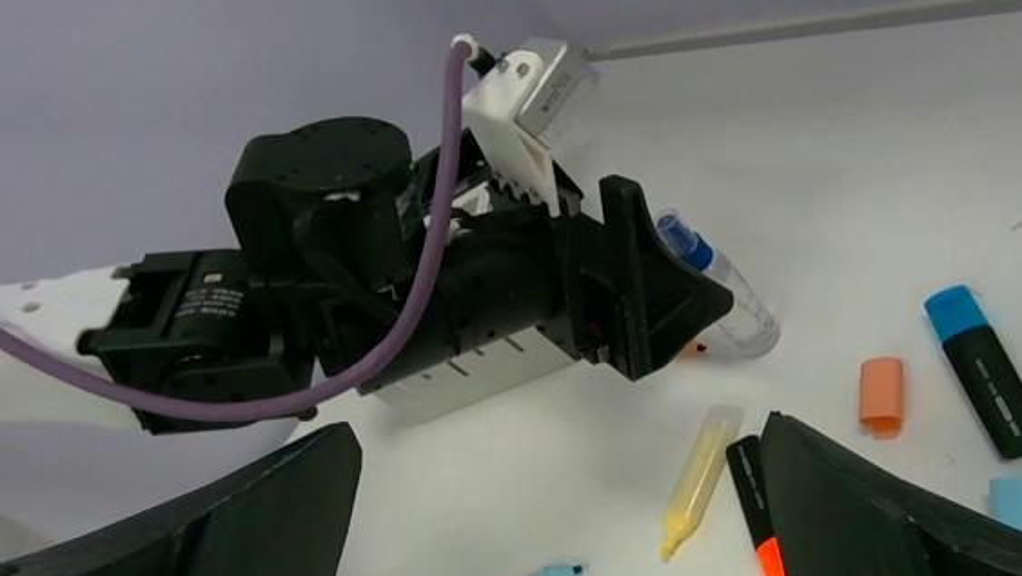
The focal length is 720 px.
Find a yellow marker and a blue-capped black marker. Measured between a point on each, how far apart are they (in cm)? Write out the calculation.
Yellow marker: pixel (723, 420), depth ≈ 46.3 cm
Blue-capped black marker: pixel (973, 351), depth ≈ 38.0 cm
Difference across the image ≈ 12.7 cm
Depth difference = 46.3 - 38.0 = 8.3 cm
Straight-line distance = sqrt(difference across the image^2 + depth difference^2) = sqrt(12.7^2 + 8.3^2) = 15.2 cm
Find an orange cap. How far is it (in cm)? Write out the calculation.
Position in the image: (881, 375)
Edges: (881, 357), (881, 436)
Apparent span = 436 - 357 = 79 px
True span ≈ 4.5 cm
Depth = focal length * true span / apparent span = 720 * 4.5 / 79 = 41.0 cm
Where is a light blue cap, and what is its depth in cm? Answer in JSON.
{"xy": [1019, 498], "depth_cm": 32.7}
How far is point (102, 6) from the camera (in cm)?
66.1
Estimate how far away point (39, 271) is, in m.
0.676
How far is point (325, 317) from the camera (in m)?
0.300
